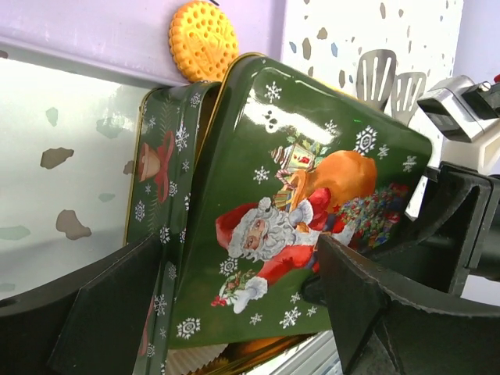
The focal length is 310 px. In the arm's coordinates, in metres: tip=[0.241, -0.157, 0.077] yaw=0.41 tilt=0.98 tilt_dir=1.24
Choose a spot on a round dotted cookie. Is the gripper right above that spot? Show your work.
Round dotted cookie: pixel (201, 37)
Spot straight below the gripper: (227, 236)
Gap right in the picture ≈ 0.020 m (as if seen from straight overhead; perspective puts the point's pixel left of the landing spot)
Gap up in the picture ≈ 0.107 m
Picture right, in the arm's axes = (cos(yaw), sin(yaw)) = (cos(0.41), sin(0.41)) = (0.917, 0.399)
Picture up, in the arm's axes = (-sin(yaw), cos(yaw)) = (-0.399, 0.917)
Move = gap right · picture right + gap up · picture up = 0.020 · (0.917, 0.399) + 0.107 · (-0.399, 0.917) = (-0.024, 0.106) m
Target = tip + move = (0.241, -0.157) + (-0.024, 0.106) = (0.217, -0.051) m
Length of the move = √((-0.024)² + 0.106²) = 0.109 m
Lined up (within 0.02 m)? 0.109 ≥ 0.02, so no
